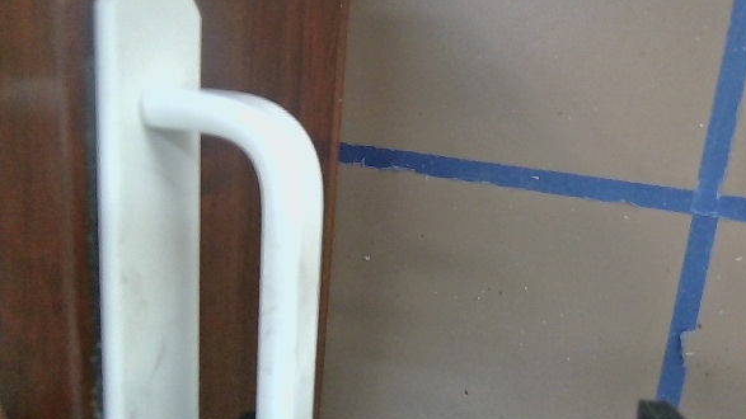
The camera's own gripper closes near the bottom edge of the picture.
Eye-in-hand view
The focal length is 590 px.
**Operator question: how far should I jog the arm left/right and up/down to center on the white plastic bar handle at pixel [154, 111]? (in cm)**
Left 6.3 centimetres, up 8.0 centimetres.

